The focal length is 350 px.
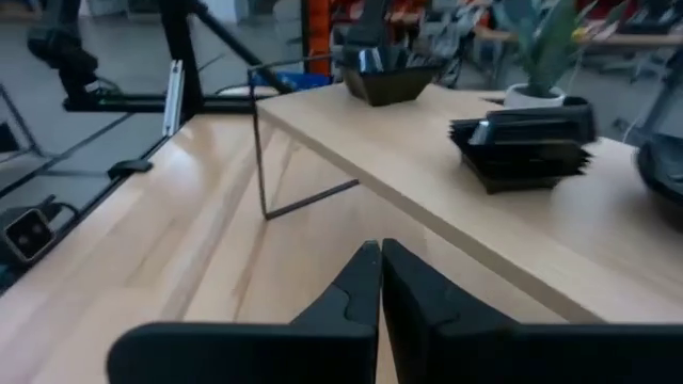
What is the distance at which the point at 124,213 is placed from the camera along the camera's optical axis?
0.441 m

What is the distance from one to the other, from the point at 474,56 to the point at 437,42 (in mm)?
704

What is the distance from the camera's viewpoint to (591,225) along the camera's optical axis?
0.191m

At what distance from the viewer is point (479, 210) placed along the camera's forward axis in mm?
204

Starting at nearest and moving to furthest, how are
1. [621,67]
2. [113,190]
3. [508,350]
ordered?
[508,350] → [113,190] → [621,67]

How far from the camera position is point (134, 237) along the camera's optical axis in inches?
15.85

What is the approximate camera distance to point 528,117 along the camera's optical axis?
0.666 feet

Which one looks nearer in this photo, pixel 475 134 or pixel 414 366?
pixel 414 366

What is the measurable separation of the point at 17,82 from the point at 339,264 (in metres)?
4.419

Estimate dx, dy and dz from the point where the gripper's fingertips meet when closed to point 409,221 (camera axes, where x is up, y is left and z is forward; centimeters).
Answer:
(-1.4, -7.1, 32.2)

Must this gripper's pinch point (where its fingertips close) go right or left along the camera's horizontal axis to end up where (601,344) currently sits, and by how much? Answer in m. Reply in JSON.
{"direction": "right", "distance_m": 0.016}

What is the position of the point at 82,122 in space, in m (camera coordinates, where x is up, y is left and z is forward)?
(0.612, 2.182, 2.879)

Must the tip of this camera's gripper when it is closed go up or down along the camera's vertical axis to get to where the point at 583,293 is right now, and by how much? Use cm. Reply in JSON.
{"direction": "down", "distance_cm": 2.5}

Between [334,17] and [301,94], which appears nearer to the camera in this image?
[301,94]

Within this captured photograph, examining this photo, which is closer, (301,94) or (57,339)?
(57,339)

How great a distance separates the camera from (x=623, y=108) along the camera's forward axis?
2920 mm

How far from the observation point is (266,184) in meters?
0.505

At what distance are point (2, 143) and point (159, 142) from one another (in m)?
2.602

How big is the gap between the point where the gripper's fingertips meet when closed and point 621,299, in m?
0.118

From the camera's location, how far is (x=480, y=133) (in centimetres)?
20.6

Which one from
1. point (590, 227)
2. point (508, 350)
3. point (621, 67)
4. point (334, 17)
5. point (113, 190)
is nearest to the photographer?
point (508, 350)

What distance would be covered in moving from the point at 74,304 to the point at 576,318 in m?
0.394

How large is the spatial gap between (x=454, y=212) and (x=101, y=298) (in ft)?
1.085

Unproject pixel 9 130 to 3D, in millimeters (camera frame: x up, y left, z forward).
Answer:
(438, 2265, 2333)

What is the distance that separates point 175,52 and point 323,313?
0.737 metres

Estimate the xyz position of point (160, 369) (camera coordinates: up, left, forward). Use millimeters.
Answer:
(-19, 20, 37)

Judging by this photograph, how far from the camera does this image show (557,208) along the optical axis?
0.673ft
